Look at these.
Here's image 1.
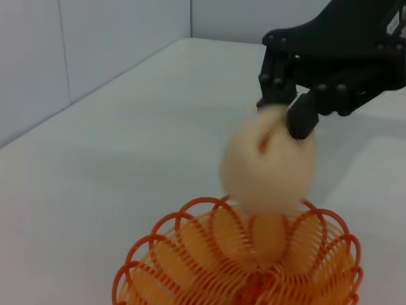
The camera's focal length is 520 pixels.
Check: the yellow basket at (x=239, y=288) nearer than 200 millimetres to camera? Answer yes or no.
no
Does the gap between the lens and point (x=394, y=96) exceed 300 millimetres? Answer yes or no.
yes
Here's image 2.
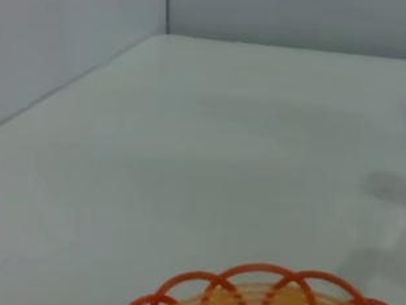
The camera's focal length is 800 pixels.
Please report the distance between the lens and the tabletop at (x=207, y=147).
approx. 657 millimetres
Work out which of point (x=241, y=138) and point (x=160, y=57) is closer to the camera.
point (x=241, y=138)
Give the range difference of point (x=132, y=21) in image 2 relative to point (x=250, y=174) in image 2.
approx. 289 millimetres
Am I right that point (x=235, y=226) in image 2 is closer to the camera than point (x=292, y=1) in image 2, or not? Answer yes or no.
yes
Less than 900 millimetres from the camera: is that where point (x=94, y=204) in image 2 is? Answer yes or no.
yes
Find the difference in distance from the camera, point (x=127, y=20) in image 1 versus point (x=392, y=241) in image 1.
approx. 333 millimetres
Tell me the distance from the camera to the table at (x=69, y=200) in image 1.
approx. 476 millimetres
